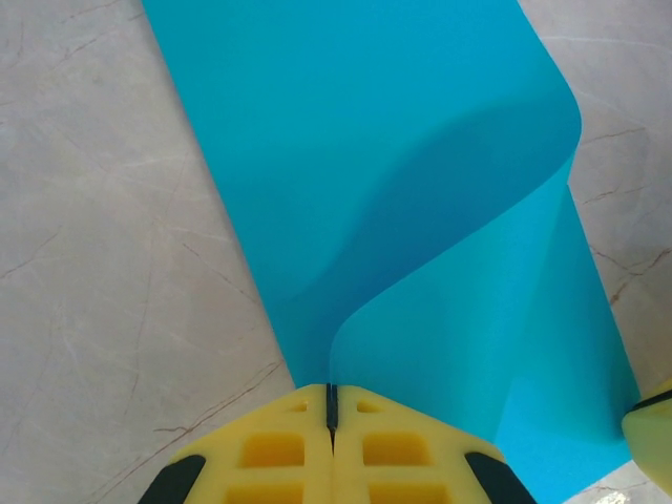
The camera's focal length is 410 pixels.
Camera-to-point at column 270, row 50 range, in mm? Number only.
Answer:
101
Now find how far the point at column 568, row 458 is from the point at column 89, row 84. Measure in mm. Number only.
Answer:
162
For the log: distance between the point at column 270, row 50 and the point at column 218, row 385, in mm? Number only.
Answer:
83
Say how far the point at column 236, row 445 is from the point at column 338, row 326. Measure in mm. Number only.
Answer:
44
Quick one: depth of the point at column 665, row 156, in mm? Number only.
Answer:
128
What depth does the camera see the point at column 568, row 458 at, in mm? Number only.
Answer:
120
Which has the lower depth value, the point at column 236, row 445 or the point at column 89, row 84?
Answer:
point at column 236, row 445
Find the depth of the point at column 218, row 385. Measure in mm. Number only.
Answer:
100
